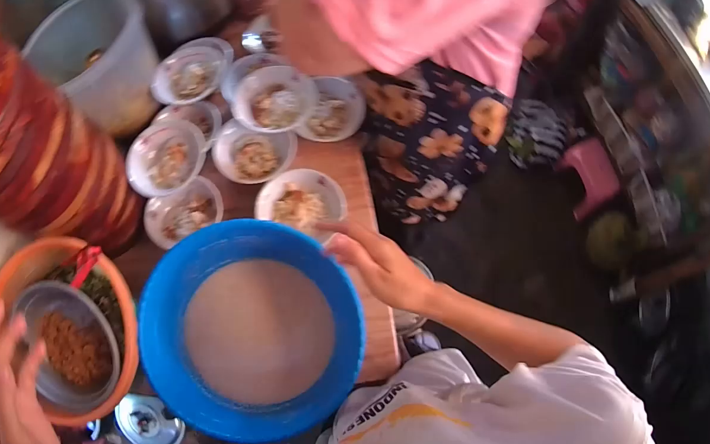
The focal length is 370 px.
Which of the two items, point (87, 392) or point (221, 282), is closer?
point (87, 392)

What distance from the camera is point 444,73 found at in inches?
19.54

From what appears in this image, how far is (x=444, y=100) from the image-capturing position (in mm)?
553

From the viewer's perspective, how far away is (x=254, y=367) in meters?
0.569

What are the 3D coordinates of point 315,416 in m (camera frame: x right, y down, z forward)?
(-0.045, 0.289, 0.481)

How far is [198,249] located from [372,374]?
0.366 m

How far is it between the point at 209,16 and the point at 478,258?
1429 mm

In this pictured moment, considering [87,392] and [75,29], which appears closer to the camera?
[87,392]

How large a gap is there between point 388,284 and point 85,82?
1.970ft

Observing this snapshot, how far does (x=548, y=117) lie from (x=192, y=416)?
182.8 cm

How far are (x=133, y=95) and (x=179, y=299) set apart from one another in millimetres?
428

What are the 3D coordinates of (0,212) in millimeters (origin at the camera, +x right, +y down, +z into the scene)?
(-494, 14, 337)

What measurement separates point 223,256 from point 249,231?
105mm

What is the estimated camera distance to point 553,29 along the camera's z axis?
4.376ft

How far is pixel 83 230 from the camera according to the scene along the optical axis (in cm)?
51.3

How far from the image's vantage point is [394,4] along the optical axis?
280mm

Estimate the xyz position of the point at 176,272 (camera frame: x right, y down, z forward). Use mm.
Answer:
(-291, 92, 555)

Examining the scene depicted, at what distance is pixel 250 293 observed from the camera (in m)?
0.660

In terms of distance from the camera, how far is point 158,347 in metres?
0.520

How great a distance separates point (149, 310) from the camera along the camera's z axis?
0.515 meters
